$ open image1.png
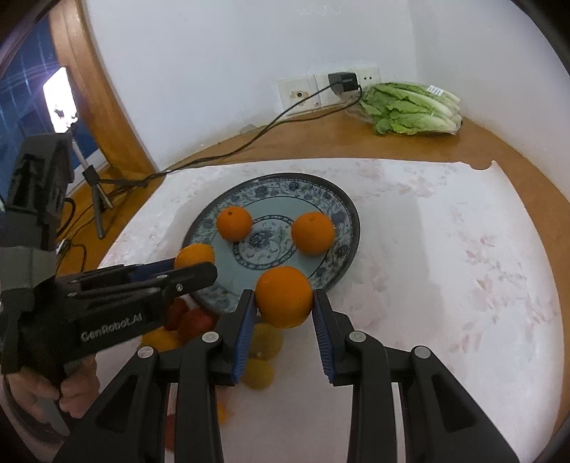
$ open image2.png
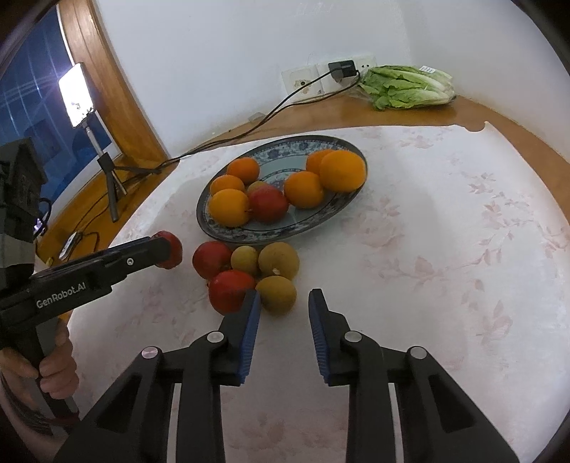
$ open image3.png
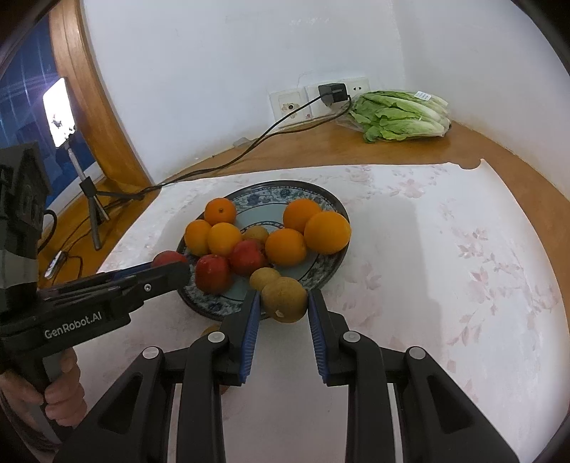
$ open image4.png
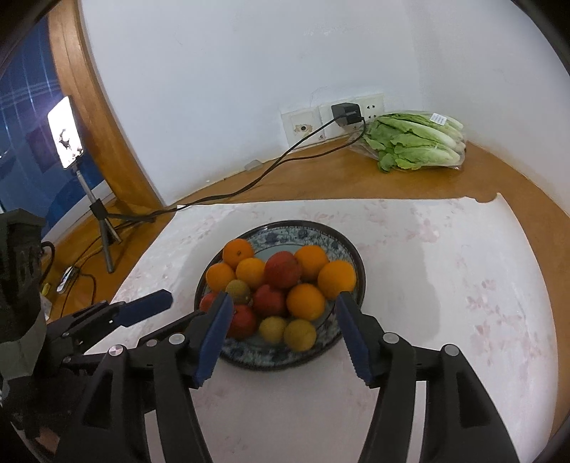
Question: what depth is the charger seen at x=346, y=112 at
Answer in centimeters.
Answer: 38.6

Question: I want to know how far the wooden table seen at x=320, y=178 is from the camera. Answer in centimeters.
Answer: 37.4

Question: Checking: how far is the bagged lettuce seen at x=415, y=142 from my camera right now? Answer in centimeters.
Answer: 30.6

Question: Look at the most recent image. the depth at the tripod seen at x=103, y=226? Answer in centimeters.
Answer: 35.7

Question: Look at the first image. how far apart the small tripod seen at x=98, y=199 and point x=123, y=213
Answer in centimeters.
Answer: 7.0

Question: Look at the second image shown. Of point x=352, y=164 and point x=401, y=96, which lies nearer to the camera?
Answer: point x=352, y=164

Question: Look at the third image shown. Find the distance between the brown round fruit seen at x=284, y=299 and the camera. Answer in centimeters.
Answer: 11.4

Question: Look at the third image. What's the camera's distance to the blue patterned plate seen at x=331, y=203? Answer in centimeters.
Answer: 21.4

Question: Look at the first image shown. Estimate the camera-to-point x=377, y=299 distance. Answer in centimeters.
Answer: 15.4

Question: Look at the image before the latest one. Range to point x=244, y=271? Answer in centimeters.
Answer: 17.3

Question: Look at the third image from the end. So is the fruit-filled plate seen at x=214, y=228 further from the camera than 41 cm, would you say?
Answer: nope

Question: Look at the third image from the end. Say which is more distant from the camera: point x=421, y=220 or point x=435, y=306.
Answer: point x=421, y=220

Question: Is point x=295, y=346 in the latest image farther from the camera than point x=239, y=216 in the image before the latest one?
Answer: nope

